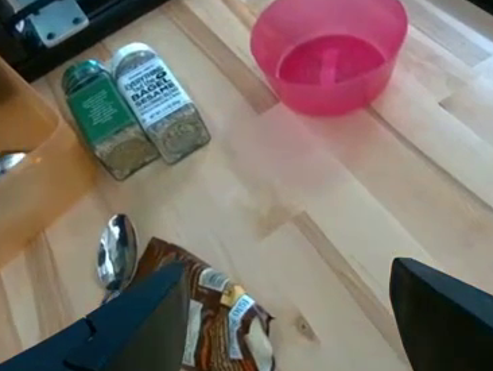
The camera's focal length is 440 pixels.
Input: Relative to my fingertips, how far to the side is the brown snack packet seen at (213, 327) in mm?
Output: Left: 37 millimetres.
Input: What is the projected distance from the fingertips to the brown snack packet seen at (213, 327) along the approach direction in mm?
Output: 122 millimetres.
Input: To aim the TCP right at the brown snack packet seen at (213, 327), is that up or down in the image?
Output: Down.
